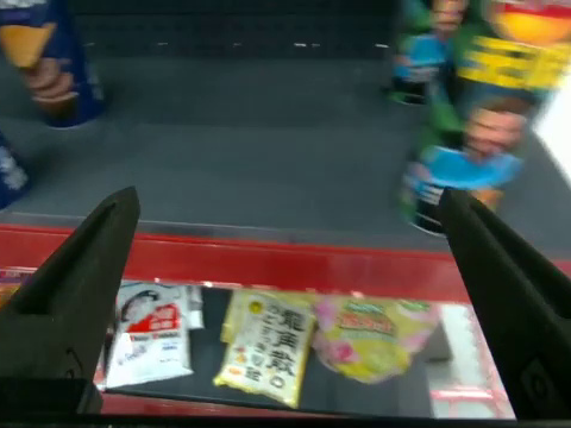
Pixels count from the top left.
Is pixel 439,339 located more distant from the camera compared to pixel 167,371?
yep
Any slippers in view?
nope
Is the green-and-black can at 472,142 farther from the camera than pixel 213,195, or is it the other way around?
pixel 213,195
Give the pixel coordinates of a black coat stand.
black coat stand not visible
